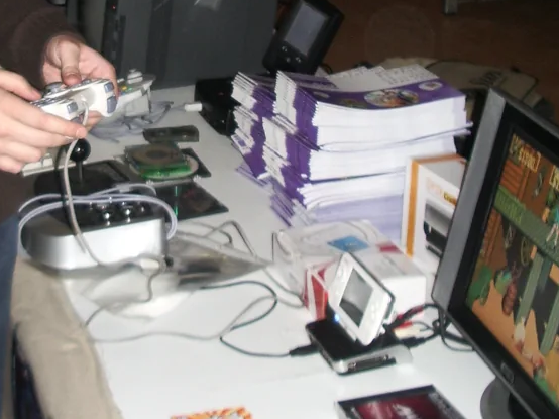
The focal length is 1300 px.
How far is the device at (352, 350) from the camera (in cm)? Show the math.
Edges: (306, 325), (405, 353)
Real span: about 13.5 cm
Apparent span = sqrt((405 - 306)^2 + (353 - 325)^2) = 103 px
Depth = focal length * real span / apparent span = 1300 * 13.5 / 103 = 170.4 cm
